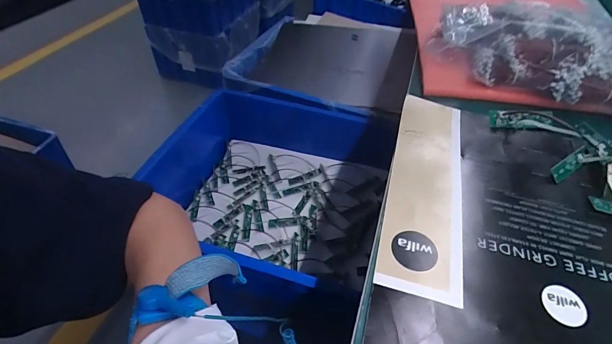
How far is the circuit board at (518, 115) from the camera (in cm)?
45.1
